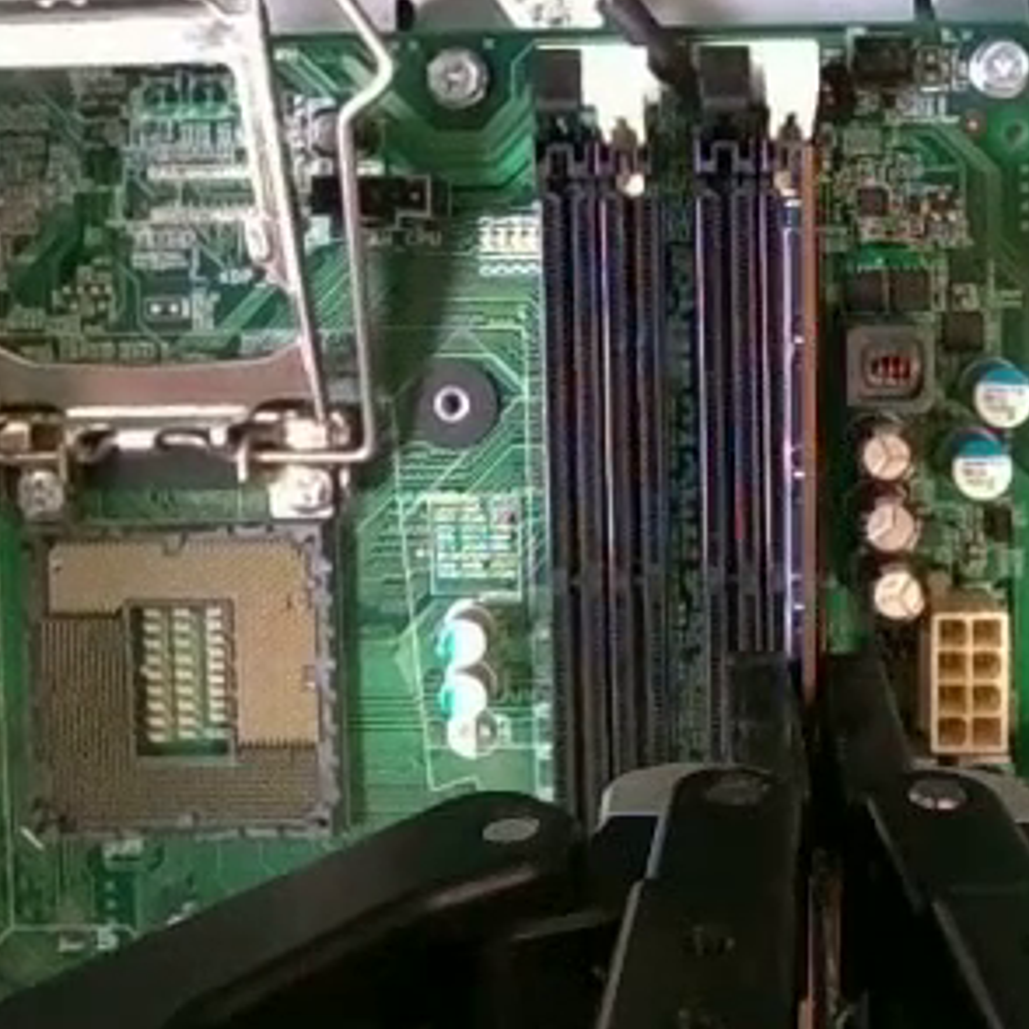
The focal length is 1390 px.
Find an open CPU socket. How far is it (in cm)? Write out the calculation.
Position in the image: (187, 684)
Edge pixels: (176, 535), (187, 829)
Span in the image = √((187 - 176)² + (829 - 535)²) = 294 px
Real span ≈ 4.0 cm
Distance = focal length · real span / span in the image = 1390 · 4.0 / 294 = 18.9 cm
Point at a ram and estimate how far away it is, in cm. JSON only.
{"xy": [796, 453], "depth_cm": 17.1}
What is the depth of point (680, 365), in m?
0.18
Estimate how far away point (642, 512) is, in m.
0.18
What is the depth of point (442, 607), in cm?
18.7
